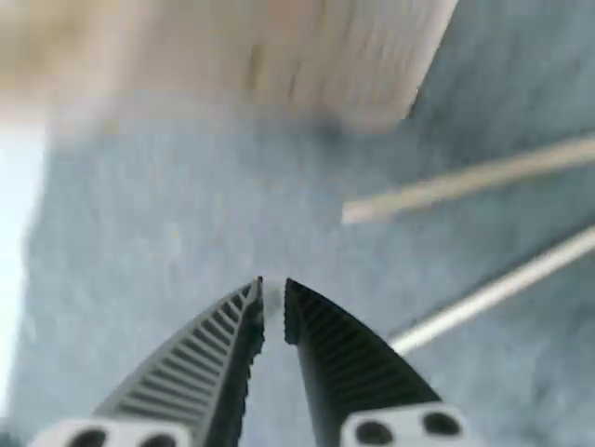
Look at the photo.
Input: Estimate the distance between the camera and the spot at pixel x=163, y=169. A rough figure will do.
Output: 24 cm.
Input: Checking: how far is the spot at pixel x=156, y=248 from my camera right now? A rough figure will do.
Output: 26 cm.
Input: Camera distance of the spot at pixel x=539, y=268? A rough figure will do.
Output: 17 cm.
